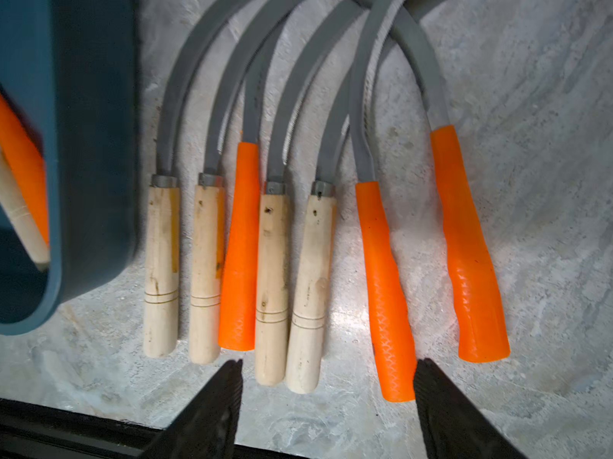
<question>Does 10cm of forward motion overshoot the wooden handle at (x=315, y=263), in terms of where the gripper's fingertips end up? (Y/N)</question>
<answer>Y</answer>
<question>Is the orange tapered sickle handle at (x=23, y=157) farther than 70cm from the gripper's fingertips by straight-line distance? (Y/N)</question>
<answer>N</answer>
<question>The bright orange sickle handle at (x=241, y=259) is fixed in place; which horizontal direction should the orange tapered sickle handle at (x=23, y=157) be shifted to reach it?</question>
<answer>right</answer>
